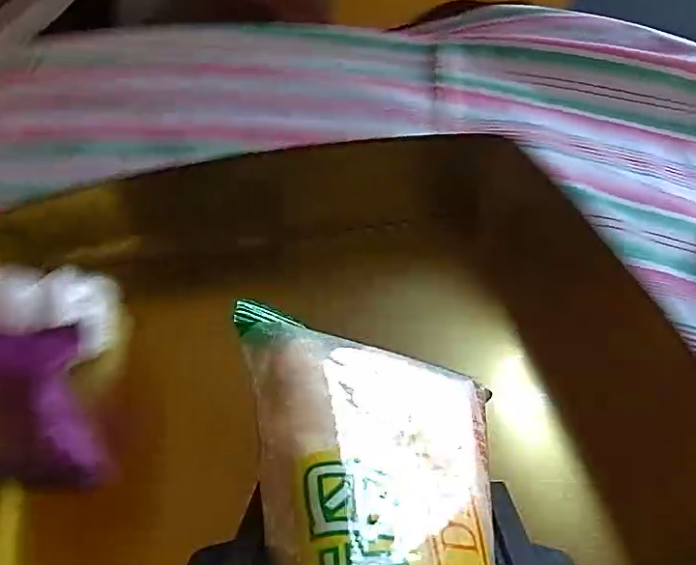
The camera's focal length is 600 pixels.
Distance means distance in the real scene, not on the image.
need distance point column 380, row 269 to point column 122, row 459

Approx. 150 millimetres.

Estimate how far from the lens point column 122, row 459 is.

Approx. 212 millimetres.

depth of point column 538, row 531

Approx. 200 millimetres.

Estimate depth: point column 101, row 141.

Approx. 368 millimetres.

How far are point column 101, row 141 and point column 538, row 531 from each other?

Approx. 346 millimetres.

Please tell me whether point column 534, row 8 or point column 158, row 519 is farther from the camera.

Point column 534, row 8.

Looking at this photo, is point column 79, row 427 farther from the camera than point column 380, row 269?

Nope.

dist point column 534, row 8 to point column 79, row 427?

Approx. 552 millimetres.

